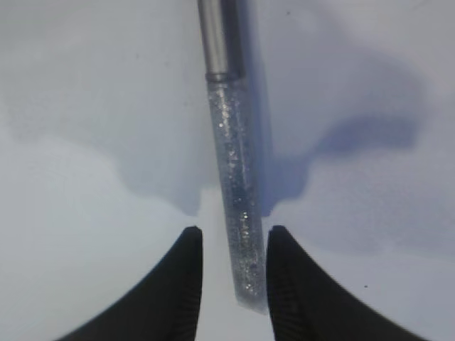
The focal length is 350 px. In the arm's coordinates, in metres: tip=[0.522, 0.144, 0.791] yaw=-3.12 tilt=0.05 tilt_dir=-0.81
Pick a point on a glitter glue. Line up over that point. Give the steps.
Glitter glue: pixel (238, 214)
Going straight down, the gripper lands at: (235, 229)
Offset right in the image ≈ 0.001 m
Offset up in the image ≈ 0.007 m
Image right, in the arm's axes = (cos(yaw), sin(yaw)) = (cos(-3.12), sin(-3.12)) = (-1.000, -0.022)
Image up, in the arm's axes = (-sin(yaw), cos(yaw)) = (0.022, -1.000)
Move = offset right × image right + offset up × image up = 0.001 × (-1.000, -0.022) + 0.007 × (0.022, -1.000) = (-0.001, -0.007) m
Goal = tip + move = (0.522, 0.144) + (-0.001, -0.007) = (0.521, 0.137) m
Length of the move = √((-0.001)² + (-0.007)²) = 0.007 m
Lined up already (within 0.02 m)? 0.007 < 0.02, so yes
